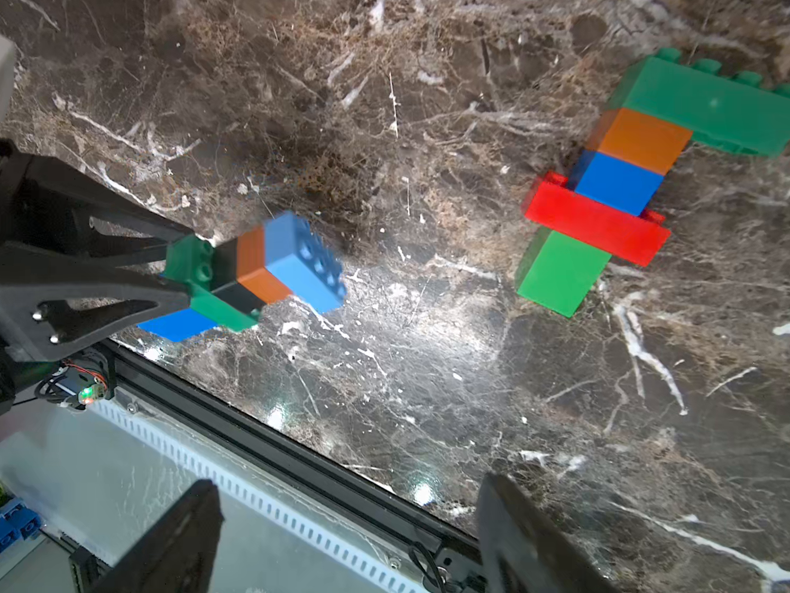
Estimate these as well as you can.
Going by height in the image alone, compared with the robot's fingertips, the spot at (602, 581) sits lower.
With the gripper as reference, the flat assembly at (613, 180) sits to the right.
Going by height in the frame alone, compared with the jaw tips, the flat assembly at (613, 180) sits higher.
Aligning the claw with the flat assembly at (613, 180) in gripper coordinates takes 127 millimeters right and 56 millimeters up.
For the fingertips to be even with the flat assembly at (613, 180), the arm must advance 117 millimeters.
